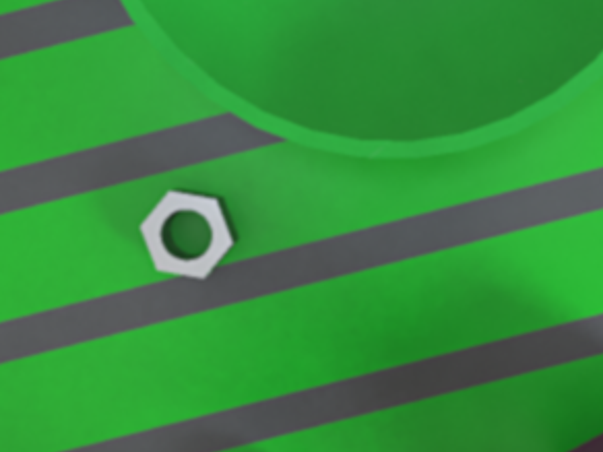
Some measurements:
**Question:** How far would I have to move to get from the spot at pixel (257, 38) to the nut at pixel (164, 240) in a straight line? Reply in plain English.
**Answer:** About 45 mm, straight-line.

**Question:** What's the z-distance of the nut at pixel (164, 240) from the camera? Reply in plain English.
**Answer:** It's 189 mm away.

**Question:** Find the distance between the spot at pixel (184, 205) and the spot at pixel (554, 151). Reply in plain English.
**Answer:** 76 mm

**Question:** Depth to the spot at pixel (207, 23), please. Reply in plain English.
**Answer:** Depth: 171 mm.

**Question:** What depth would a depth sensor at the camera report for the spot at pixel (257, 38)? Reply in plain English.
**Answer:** The spot at pixel (257, 38) sits about 176 mm away.

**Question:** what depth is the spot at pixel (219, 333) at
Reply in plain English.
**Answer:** The spot at pixel (219, 333) sits about 197 mm away.

